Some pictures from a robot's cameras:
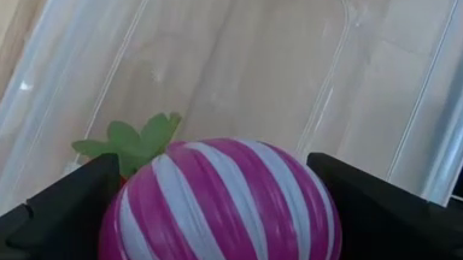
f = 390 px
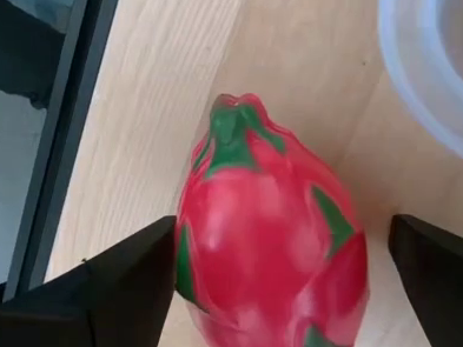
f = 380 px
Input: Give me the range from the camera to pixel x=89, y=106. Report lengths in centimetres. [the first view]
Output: 13.7 centimeters.
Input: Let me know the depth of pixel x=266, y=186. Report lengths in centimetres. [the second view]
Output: 8.0 centimeters.
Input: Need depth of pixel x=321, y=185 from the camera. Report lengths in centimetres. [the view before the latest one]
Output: 8.6 centimeters.
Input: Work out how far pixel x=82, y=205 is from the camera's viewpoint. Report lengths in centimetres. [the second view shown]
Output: 14.8 centimeters.
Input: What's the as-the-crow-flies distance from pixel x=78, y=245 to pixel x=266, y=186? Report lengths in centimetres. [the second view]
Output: 10.1 centimeters.
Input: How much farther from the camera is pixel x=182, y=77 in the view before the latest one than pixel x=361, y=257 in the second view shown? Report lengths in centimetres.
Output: 6.1 centimeters.
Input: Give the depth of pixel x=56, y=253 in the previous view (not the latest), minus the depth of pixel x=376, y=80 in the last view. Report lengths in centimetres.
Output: -3.9 centimeters.
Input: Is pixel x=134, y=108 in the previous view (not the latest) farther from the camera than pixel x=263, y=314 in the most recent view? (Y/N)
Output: Y.
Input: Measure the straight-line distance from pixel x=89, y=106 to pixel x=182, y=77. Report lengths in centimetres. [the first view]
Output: 3.6 centimeters.
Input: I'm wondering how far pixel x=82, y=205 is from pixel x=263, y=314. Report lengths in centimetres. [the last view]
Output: 9.4 centimeters.
